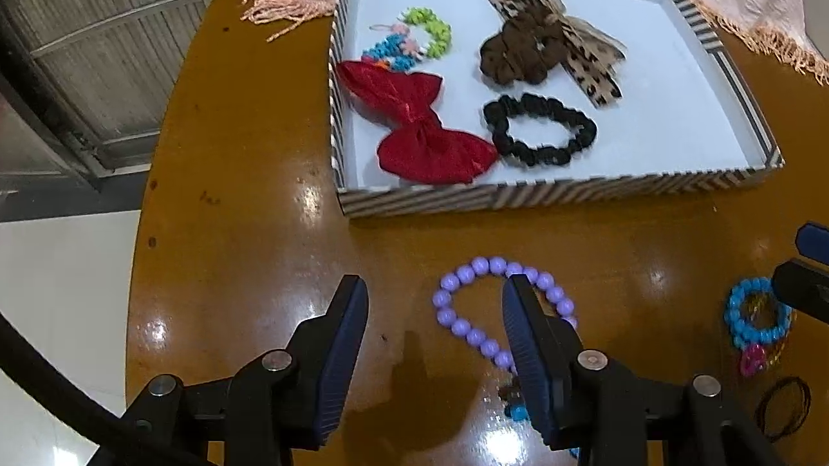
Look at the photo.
> How far should the jaws open to grab the brown scrunchie at (526, 49)?
Something like 0.045 m.
> The black scrunchie at (498, 112) vs the red bow at (427, 154), which is nearer the lens?
the red bow
> How far into the scene is the brown scrunchie at (526, 49), counting from the camera?
0.252 m.
> How much distance separates the camera from the leopard-print bow at (591, 60)?
Close to 0.257 m.
